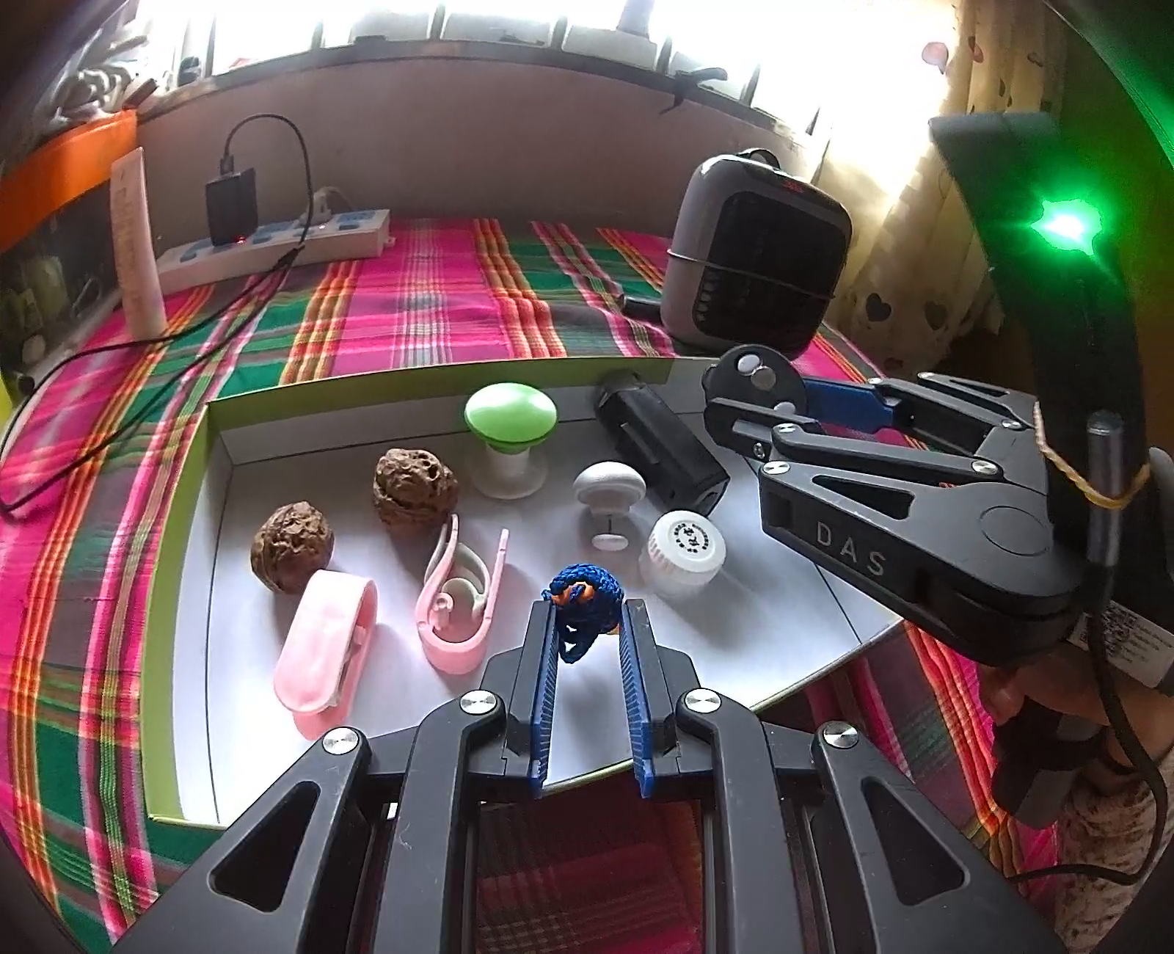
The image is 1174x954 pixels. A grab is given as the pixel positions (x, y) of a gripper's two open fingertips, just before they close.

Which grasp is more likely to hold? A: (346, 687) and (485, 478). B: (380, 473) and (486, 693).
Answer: B

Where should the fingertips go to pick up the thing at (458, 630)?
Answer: [[365, 489], [520, 659]]

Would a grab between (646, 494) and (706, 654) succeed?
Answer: No

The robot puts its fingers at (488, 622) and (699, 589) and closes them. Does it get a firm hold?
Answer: No

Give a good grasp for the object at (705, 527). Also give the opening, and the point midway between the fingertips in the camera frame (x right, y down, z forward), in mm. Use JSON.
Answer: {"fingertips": [[613, 554], [729, 583]], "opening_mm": 45, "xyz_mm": [31, 25, 157]}

